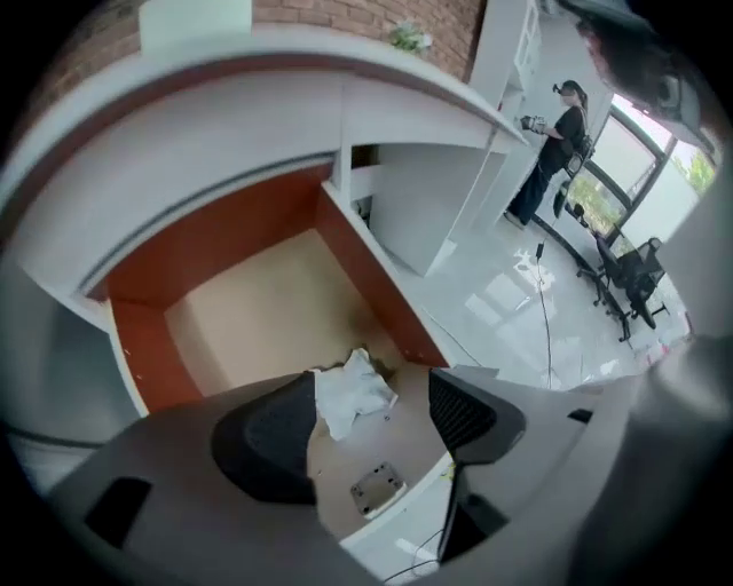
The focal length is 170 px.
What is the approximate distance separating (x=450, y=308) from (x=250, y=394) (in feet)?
2.365

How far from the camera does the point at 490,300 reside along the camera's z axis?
2.282 feet

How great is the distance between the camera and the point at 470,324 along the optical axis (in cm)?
64.2

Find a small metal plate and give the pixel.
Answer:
[375,490]

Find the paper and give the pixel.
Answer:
[352,393]

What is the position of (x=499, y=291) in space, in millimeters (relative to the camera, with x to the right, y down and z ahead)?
(631, 4, 720)

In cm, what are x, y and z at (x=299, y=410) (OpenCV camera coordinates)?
(-3.2, 5.5, 6.7)

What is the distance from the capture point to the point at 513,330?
2.088 feet

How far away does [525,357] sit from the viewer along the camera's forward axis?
1.909ft

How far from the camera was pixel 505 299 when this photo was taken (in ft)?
2.306

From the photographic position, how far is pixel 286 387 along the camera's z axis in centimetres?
6.4

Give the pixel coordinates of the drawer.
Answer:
(219,246)

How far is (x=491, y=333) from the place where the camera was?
628 millimetres

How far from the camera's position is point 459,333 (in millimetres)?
622
